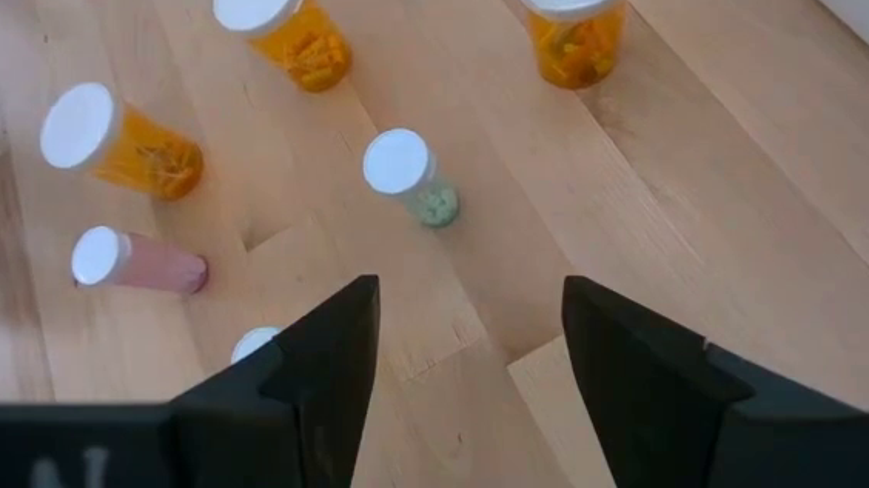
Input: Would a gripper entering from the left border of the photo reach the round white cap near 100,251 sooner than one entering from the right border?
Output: yes
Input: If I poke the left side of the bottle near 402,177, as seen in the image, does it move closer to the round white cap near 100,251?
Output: no
